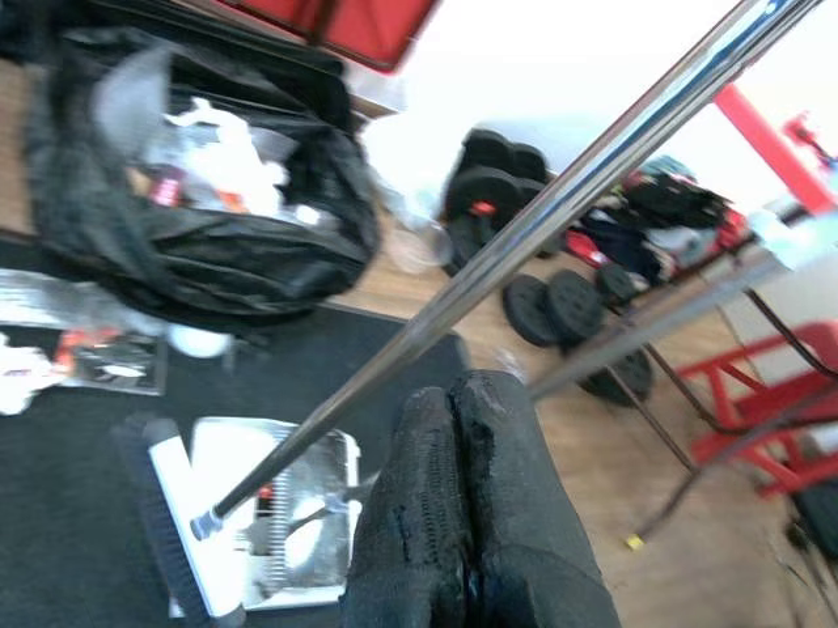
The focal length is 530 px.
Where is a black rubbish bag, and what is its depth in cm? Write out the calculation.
Location: (187, 264)
Edge pixels: (28, 160), (370, 200)
Apparent size = √((370 − 28)² + (200 − 160)²) = 344 px
True size ≈ 45.1 cm
Depth = focal length × true size / apparent size = 530 × 45.1 / 344 = 69.5 cm
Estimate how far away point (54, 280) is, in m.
0.73
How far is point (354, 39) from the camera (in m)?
1.10
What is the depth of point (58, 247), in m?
0.60
